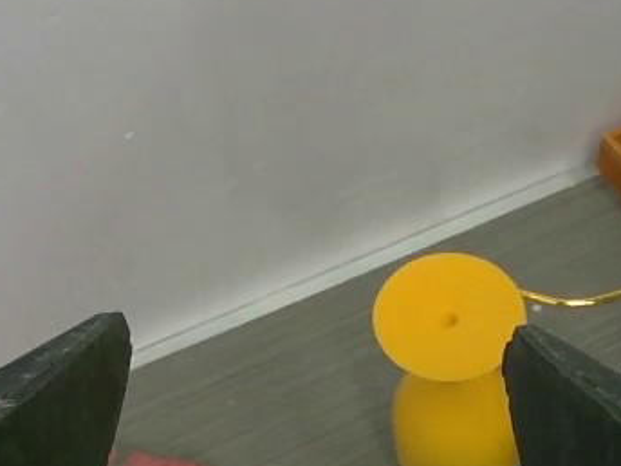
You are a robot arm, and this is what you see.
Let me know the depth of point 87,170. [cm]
Approximately 51.3 centimetres.

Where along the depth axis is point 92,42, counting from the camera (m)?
Approximately 0.445 metres.

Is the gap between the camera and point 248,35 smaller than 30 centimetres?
No.

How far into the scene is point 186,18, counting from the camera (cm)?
Approximately 45.7 centimetres.

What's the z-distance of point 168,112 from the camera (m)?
Approximately 0.504 metres.

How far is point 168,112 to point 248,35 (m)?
Approximately 0.079 metres.

